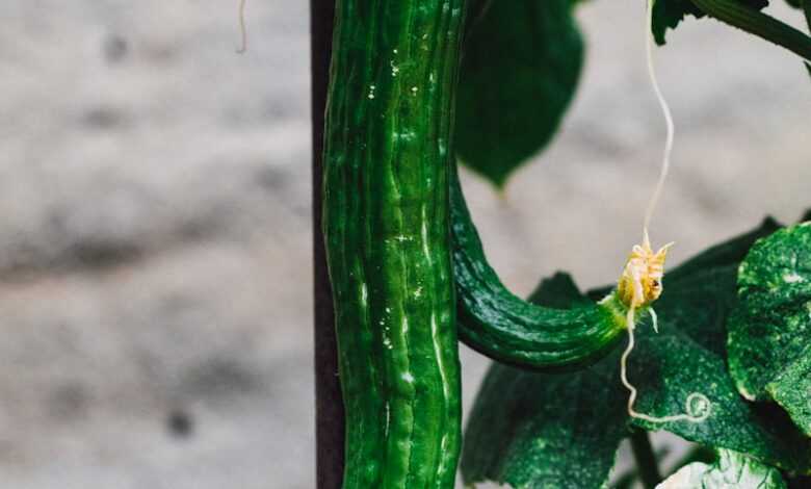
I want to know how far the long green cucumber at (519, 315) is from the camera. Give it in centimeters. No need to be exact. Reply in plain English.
Looking through the camera, the long green cucumber at (519, 315) is about 67 cm away.
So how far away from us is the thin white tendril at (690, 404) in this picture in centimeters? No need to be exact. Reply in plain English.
The thin white tendril at (690, 404) lies at roughly 70 cm from the camera.
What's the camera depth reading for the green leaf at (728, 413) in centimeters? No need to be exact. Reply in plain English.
The distance from the camera to the green leaf at (728, 413) comes out to 70 cm.
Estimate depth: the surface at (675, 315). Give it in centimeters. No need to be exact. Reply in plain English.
In this image, the depth of the surface at (675, 315) is roughly 76 cm.
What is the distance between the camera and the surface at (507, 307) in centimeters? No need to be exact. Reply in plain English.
The surface at (507, 307) lies at roughly 67 cm from the camera.
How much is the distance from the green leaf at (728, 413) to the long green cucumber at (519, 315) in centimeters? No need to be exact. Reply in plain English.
A straight line from the green leaf at (728, 413) to the long green cucumber at (519, 315) would be 9 cm long.
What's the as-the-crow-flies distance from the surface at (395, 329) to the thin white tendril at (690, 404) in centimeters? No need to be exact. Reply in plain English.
Going straight from the surface at (395, 329) to the thin white tendril at (690, 404) covers 13 cm.
